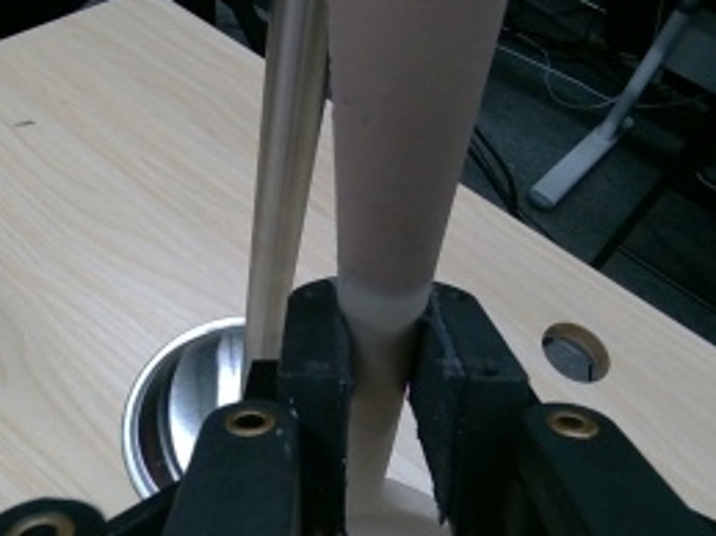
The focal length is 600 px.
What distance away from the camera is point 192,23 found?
59.4 centimetres

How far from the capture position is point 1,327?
1.175 feet

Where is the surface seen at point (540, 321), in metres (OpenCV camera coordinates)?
(0.131, 0.039, 0.438)

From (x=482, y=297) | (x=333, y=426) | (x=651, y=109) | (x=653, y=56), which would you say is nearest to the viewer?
(x=333, y=426)

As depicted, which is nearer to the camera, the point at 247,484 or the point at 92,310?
the point at 247,484

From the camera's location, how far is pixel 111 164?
1.500ft

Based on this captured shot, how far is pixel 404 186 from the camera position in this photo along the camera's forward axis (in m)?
0.069

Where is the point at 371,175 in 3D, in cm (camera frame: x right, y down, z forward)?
(0.1, -1.0, 6.9)

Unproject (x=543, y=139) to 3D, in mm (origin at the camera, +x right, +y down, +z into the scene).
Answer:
(488, -339, 1635)

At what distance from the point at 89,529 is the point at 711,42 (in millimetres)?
1616

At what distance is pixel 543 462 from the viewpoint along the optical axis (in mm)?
66

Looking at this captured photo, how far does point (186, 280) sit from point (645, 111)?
5.699ft

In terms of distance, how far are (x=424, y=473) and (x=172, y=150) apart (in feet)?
1.026

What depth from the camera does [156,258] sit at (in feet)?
1.348

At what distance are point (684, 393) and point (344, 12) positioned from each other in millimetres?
445

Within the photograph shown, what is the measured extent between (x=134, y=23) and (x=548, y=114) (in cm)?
136.8

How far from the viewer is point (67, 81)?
0.508 metres

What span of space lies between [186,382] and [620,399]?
11.24 inches

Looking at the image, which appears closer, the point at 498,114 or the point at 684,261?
the point at 684,261

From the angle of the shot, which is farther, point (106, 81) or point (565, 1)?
point (565, 1)

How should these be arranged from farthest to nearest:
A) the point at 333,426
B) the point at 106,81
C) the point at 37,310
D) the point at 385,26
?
the point at 106,81 → the point at 37,310 → the point at 333,426 → the point at 385,26

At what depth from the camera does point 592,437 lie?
0.069 metres

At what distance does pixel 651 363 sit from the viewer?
0.434 m
